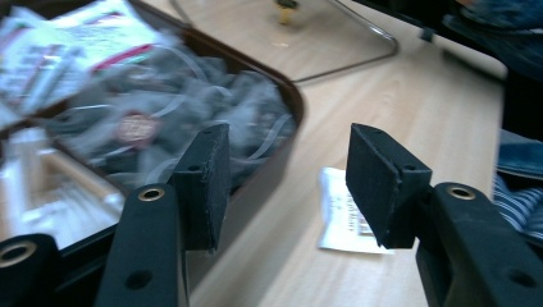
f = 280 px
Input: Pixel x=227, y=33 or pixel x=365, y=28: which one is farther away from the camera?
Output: That would be pixel x=365, y=28.
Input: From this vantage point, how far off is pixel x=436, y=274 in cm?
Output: Maybe 6.8 centimeters.
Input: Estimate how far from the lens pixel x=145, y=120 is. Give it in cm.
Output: The camera is 15.5 centimeters from pixel x=145, y=120.
